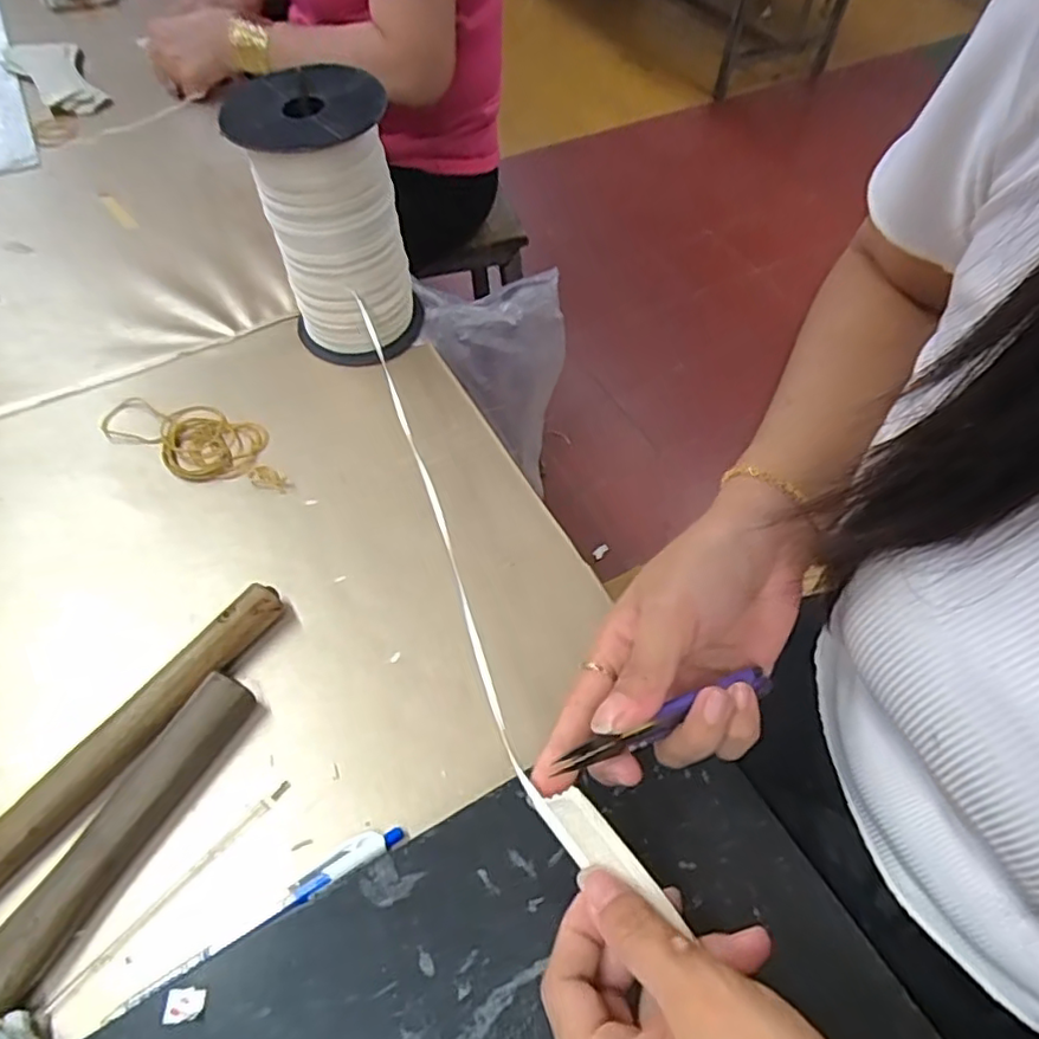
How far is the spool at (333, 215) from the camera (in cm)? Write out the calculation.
Edge pixels: (296, 68), (345, 365)
Actual size ≈ 20.7 cm
Size in pixels = √((345 − 296)² + (365 − 68)²) = 301 px
Focal length ≈ 700 px
Depth = focal length × actual size ÷ size in pixels = 700 × 20.7 ÷ 301 = 48.1 cm
